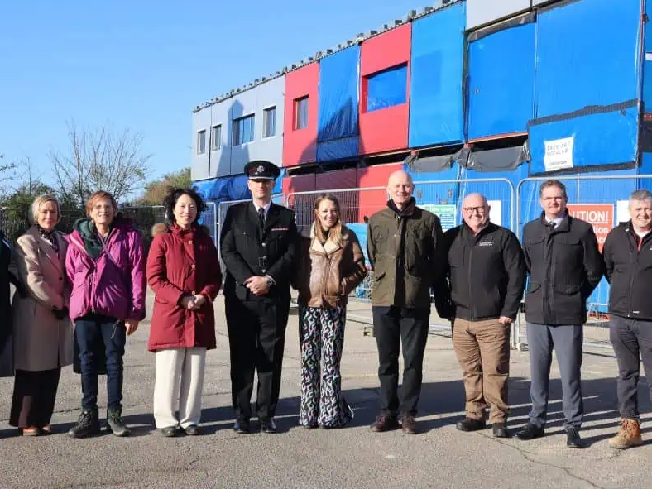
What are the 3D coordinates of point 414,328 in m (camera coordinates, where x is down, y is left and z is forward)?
(0.65, -0.69, 6.39)

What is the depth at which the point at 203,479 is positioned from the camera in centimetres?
508

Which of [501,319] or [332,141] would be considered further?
[332,141]

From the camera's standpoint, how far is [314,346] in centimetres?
647

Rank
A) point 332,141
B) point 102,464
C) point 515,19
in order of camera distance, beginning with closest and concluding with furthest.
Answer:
1. point 102,464
2. point 515,19
3. point 332,141

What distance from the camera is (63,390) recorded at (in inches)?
303

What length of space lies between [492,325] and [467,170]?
1379 cm

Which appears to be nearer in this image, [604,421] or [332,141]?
[604,421]

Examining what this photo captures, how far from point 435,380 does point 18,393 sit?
428cm

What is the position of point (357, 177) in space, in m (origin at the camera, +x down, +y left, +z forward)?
(-2.05, -0.95, 24.91)

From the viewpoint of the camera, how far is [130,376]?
8.55 meters

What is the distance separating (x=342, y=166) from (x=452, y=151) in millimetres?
6619

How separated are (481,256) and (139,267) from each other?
103 inches

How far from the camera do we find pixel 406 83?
22750 millimetres

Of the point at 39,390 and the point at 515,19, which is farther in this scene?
the point at 515,19

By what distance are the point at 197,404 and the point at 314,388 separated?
0.92 meters

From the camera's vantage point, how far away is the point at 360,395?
7779mm

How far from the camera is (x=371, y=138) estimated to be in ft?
80.4

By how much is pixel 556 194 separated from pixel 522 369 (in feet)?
11.8

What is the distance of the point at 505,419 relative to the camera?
631 cm

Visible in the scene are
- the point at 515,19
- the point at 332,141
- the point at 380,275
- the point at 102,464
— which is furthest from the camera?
the point at 332,141

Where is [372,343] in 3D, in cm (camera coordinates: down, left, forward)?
(137, -64, 1126)

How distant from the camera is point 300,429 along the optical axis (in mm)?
6452
